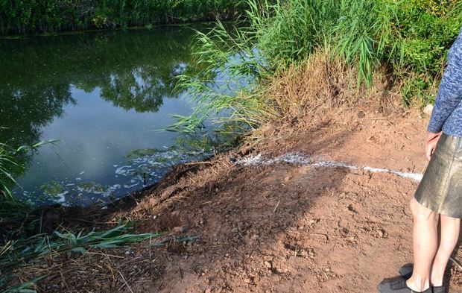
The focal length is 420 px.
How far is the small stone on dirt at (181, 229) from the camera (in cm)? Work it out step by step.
Opposite edges: (172, 230), (187, 228)
Physical size ≈ 9.8 cm
Apparent size = √((187 - 172)² + (230 - 228)²) = 15 px
Distance = focal length × physical size / apparent size = 420 × 9.8 / 15 = 274.4 cm
